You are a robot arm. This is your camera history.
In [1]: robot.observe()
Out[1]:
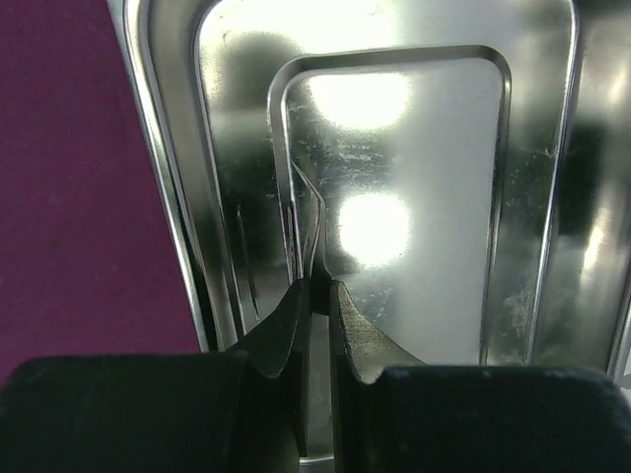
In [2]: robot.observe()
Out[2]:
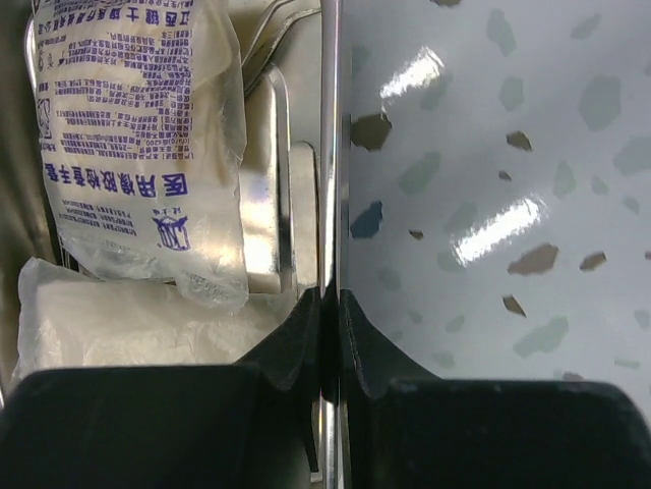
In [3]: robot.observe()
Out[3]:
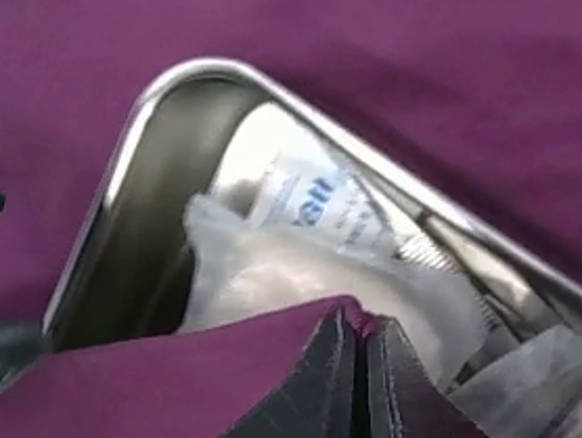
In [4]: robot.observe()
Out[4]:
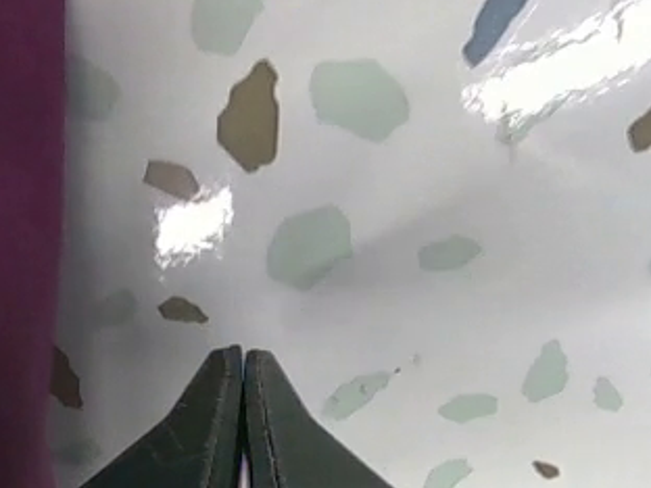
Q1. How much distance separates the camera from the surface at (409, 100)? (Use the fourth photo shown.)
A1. I'd say 15.0 centimetres.

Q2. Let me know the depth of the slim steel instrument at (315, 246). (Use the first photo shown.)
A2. About 15.4 centimetres.

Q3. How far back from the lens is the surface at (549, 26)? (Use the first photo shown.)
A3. About 14.5 centimetres.

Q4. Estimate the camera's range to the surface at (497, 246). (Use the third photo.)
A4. The surface at (497, 246) sits about 19.2 centimetres away.

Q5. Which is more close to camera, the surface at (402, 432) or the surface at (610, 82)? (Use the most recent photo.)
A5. Should be the surface at (610, 82).

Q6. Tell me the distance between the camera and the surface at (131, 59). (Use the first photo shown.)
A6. Looks like 12.8 centimetres.

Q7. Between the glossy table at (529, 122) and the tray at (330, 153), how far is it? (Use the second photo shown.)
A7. I'd say 7.9 centimetres.

